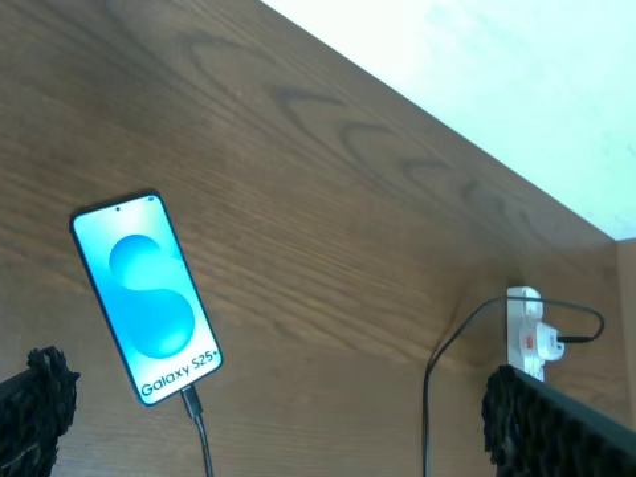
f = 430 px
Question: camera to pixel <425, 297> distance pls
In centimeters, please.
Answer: 55.7 centimeters

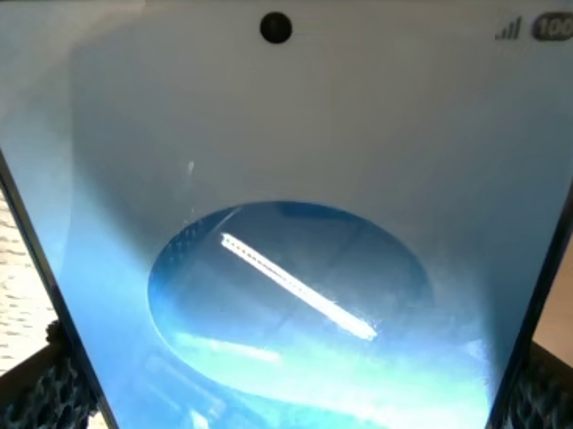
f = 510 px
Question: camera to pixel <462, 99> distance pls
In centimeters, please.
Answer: 5.4 centimeters

